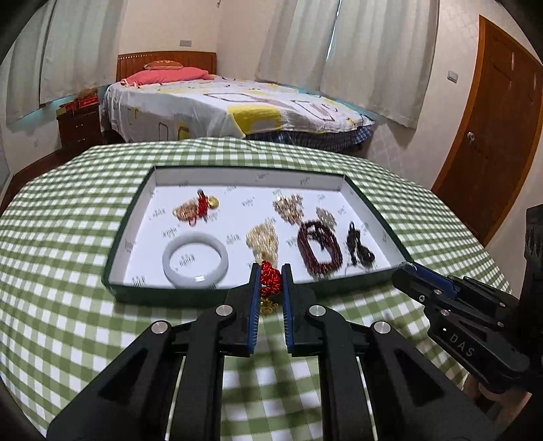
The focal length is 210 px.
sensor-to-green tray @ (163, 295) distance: 0.144 m
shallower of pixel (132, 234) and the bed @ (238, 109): pixel (132, 234)
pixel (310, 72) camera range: 1.492 m
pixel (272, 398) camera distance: 0.115 m
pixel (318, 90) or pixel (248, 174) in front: pixel (248, 174)
